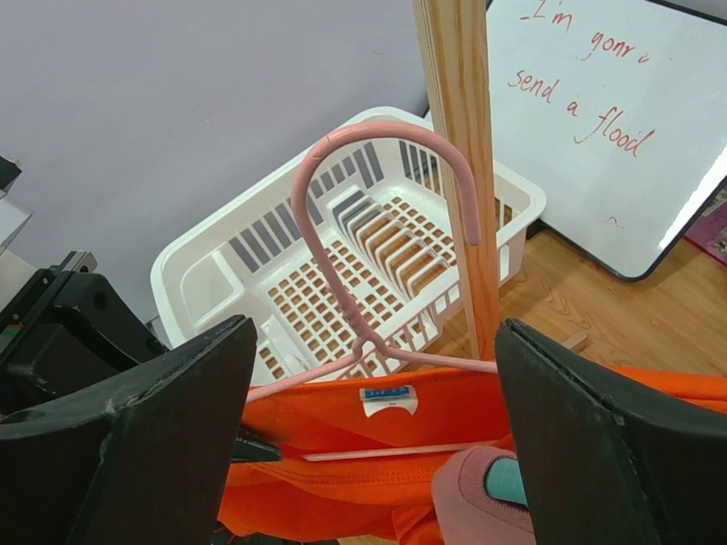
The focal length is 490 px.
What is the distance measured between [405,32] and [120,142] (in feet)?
1.372

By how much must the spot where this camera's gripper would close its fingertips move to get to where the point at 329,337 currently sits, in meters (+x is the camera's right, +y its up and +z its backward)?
(-0.049, -0.071, -0.517)

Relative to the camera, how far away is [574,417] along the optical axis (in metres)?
0.089

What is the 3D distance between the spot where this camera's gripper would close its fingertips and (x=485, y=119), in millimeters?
128

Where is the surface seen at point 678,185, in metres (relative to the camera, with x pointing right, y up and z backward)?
(0.368, 0.101, -0.557)

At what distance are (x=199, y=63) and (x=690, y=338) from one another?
655 mm

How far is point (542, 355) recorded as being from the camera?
0.108 metres

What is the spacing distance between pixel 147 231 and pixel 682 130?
0.686 meters

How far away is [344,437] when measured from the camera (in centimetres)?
24.3

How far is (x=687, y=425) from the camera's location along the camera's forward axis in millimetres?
66

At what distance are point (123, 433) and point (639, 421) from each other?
0.078 metres

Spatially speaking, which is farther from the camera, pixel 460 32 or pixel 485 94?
pixel 485 94

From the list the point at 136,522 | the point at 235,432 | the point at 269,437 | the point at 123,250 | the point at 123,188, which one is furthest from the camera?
the point at 123,250

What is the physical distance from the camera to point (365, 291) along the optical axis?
2.265 feet

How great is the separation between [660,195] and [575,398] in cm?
58.6

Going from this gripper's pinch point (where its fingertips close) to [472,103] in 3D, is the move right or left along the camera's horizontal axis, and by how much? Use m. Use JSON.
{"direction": "right", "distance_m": 0.046}

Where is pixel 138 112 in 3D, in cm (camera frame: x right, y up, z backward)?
(-25.9, 18.5, -56.5)

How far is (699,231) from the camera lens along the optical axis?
0.618 metres

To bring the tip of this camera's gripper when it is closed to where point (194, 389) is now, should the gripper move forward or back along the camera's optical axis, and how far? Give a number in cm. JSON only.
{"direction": "back", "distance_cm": 4.4}

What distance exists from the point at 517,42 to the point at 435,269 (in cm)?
35.3

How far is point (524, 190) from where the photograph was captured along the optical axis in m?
0.545

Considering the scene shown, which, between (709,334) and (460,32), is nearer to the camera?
(460,32)

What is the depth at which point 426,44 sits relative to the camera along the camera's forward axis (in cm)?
19.5

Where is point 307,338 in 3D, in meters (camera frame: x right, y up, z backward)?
(-0.078, -0.091, -0.675)

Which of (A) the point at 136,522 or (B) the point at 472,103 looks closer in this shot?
(A) the point at 136,522

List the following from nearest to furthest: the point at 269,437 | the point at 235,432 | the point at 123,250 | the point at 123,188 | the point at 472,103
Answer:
the point at 235,432 < the point at 472,103 < the point at 269,437 < the point at 123,188 < the point at 123,250

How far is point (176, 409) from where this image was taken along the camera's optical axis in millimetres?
97
